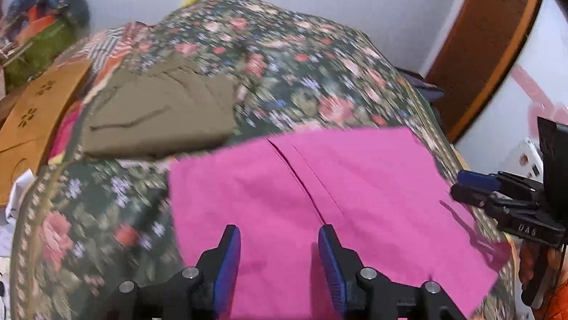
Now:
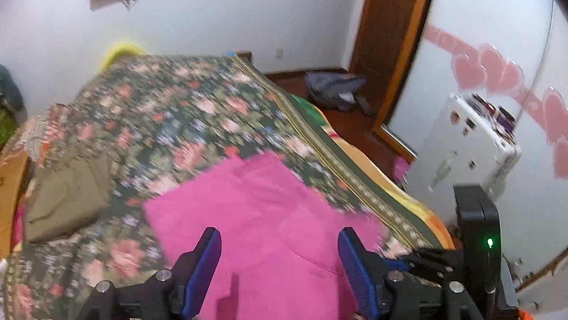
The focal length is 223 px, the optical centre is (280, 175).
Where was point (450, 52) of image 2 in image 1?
[530, 97]
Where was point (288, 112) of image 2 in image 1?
[416, 103]
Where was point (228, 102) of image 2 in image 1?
[368, 71]
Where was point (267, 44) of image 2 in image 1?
[359, 29]
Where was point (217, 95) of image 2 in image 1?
[357, 60]
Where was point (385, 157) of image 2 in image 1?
hidden
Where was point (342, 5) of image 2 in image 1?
[435, 14]
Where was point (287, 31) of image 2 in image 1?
[380, 22]
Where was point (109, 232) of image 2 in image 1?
hidden
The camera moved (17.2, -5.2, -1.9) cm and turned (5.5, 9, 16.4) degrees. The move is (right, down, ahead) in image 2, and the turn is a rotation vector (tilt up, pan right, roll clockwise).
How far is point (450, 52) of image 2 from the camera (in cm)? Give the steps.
Same point in image 1: (530, 97)
Lens distortion: too large to triangulate
Depth by eye ≈ 78.3 cm
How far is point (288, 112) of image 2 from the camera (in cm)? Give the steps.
Same point in image 1: (416, 103)
Lens distortion: too large to triangulate
Depth by eye ≈ 50.6 cm
